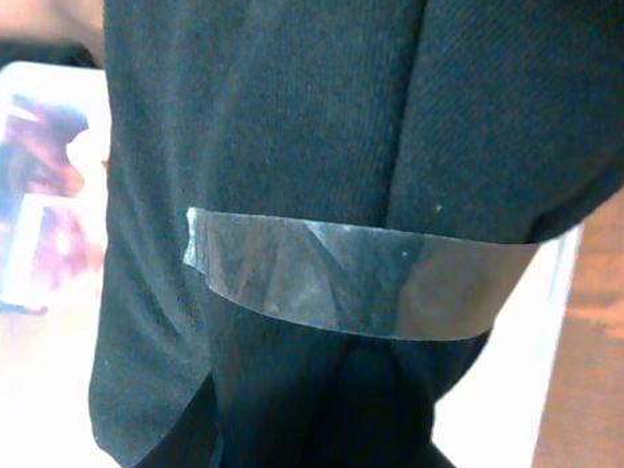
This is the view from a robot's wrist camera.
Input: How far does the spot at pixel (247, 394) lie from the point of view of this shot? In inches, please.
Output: 2.9
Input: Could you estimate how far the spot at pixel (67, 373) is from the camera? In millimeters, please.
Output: 410
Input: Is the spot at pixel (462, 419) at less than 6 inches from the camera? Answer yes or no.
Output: no
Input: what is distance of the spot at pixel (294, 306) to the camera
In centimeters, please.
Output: 7.6
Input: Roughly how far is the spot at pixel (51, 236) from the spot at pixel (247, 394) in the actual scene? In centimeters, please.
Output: 35.6
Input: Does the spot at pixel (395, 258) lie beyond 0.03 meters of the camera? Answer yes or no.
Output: yes
